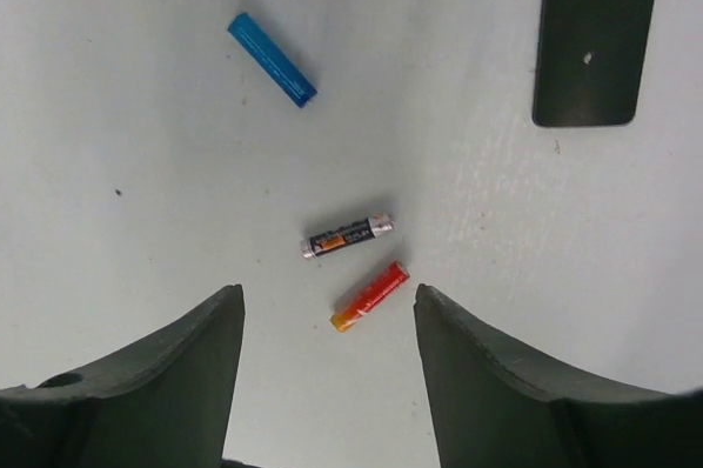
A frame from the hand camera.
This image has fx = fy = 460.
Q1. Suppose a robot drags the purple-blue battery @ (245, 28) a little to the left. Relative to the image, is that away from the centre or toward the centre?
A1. away from the centre

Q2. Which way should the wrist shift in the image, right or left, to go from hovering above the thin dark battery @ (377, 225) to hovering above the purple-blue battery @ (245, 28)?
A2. left

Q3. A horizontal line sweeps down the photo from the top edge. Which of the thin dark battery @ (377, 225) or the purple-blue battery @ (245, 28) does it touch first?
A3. the purple-blue battery

